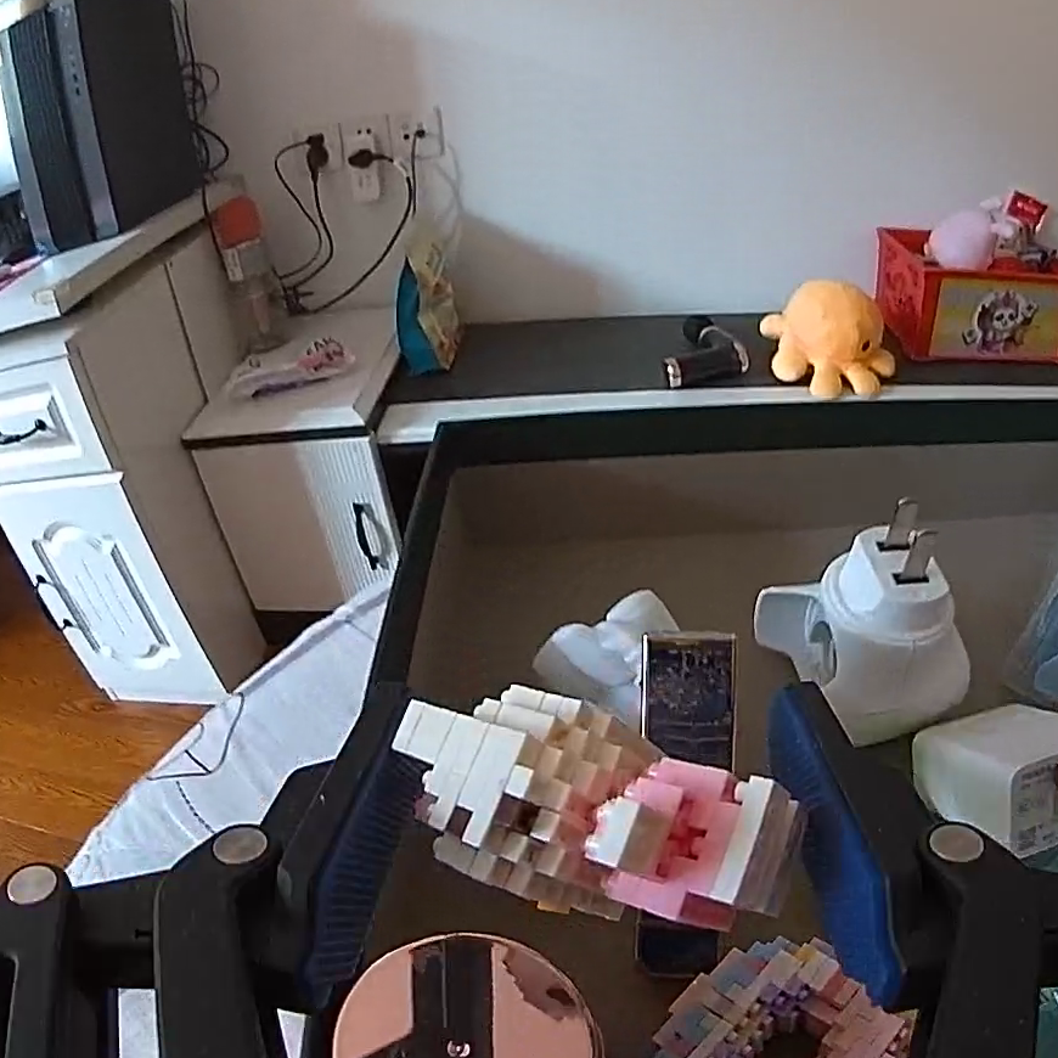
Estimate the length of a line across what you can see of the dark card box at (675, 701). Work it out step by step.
Physical size ≈ 2.0 cm
Endpoints: (642, 701), (736, 701)
Size in the image = 736 - 642 = 94 px
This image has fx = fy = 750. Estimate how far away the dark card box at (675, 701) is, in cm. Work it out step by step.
Depth = focal length · physical size / size in the image = 750 · 2.0 / 94 = 16.0 cm
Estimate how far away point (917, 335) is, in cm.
106.7
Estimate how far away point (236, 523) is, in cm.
105.5
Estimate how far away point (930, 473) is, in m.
0.26
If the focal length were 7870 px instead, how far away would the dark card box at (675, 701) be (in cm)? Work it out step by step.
Depth = focal length · physical size / size in the image = 7870 · 2.0 / 94 = 167.4 cm
